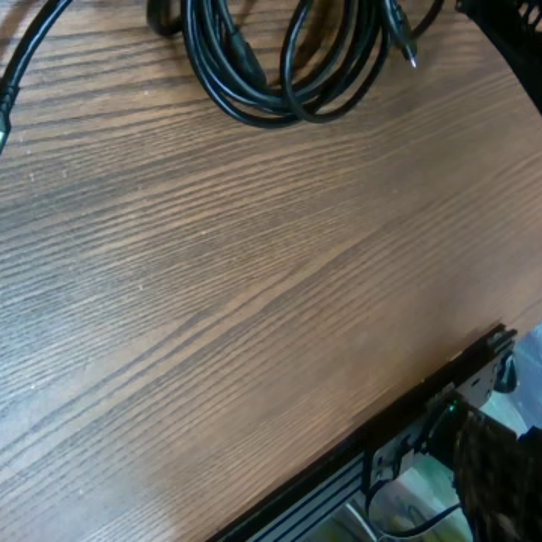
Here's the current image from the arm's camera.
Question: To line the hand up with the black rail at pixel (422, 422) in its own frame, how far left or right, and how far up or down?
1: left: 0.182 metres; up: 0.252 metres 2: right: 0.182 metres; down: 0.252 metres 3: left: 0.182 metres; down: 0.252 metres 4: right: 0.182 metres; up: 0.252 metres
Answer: 2

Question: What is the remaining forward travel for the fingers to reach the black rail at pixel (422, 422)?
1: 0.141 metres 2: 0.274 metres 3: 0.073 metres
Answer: 2

